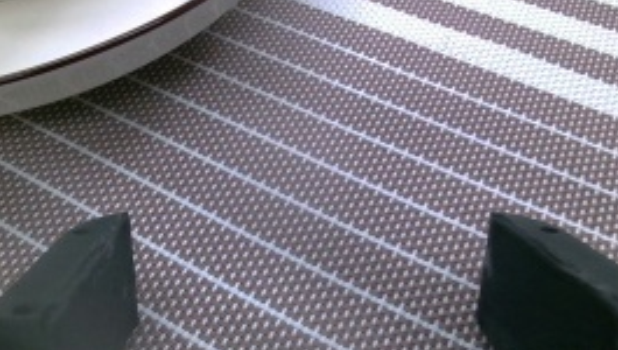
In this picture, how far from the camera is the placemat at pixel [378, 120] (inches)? Approximately 5.3 inches
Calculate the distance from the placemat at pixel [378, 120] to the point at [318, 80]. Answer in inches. Approximately 0.8 inches
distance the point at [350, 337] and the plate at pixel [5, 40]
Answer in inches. Approximately 4.7 inches
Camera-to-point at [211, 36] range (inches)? Approximately 5.8 inches
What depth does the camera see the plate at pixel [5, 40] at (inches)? Approximately 5.2 inches
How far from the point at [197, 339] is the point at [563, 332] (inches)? Approximately 2.5 inches
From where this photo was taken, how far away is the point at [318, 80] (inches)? Approximately 5.5 inches
